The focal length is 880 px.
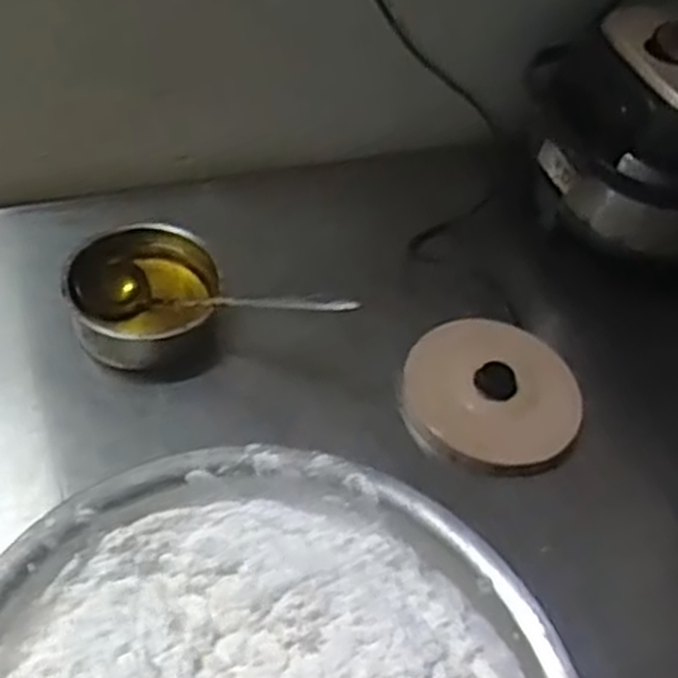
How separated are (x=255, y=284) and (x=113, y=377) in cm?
24.1

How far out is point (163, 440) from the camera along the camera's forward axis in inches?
29.81

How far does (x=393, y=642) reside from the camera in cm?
58.5

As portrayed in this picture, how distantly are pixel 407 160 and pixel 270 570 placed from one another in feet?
1.555

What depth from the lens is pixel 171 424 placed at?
0.763m

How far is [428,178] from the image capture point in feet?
3.036

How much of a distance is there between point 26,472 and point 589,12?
688mm

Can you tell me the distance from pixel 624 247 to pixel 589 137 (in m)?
0.125

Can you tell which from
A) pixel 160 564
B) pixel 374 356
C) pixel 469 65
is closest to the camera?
pixel 160 564

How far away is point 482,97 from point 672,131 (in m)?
0.183

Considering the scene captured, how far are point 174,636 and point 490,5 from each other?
61.8 cm

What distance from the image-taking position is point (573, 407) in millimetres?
802

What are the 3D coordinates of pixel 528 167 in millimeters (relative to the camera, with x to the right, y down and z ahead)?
(196, -178, 915)

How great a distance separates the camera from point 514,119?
0.897 meters

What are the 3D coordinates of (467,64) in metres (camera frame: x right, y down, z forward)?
(0.126, -0.269, 0.851)

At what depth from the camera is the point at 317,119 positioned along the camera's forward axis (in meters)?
0.874

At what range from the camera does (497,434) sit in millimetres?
779

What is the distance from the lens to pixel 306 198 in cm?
95.5

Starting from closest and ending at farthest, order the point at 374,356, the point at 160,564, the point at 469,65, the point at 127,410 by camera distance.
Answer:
1. the point at 160,564
2. the point at 127,410
3. the point at 469,65
4. the point at 374,356

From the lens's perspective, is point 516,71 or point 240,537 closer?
point 240,537

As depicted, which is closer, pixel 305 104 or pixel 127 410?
pixel 127 410

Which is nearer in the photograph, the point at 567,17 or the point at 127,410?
the point at 127,410

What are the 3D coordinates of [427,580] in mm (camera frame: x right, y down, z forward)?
(59, 163, 621)
